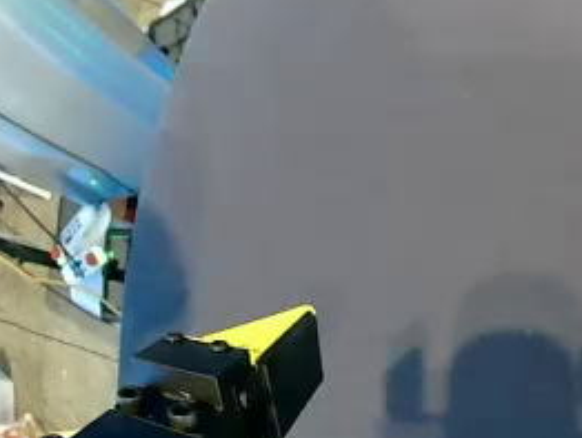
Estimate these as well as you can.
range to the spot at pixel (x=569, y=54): 23.3 centimetres
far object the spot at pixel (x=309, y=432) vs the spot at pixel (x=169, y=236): The spot at pixel (x=169, y=236)
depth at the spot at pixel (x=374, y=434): 24.9 centimetres
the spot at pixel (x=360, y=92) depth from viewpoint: 29.5 centimetres
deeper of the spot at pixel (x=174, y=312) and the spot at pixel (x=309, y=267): The spot at pixel (x=174, y=312)
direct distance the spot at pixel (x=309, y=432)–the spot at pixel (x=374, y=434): 4.1 centimetres
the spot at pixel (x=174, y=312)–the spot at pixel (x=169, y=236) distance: 5.4 centimetres
